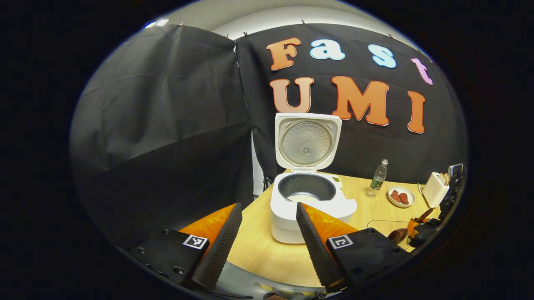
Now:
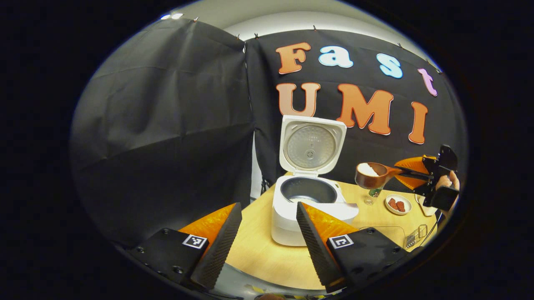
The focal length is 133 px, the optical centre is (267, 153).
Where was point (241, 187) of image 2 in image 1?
[243, 186]
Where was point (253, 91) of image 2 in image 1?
[246, 89]
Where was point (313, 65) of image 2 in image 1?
[305, 59]
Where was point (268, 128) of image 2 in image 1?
[266, 125]
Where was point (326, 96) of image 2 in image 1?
[320, 89]
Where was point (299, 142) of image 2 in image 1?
[294, 139]
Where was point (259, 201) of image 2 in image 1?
[259, 199]
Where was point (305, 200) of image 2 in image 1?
[304, 197]
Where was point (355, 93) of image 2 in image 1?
[350, 85]
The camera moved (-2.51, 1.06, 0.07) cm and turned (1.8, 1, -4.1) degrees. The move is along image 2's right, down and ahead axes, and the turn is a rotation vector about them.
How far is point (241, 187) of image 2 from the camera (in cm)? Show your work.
In image 1: (243, 186)
Lens distortion: too large to triangulate
Estimated depth: about 118.5 cm
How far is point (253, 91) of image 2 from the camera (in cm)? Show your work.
In image 1: (246, 89)
Lens distortion: too large to triangulate
Estimated depth: about 100.7 cm
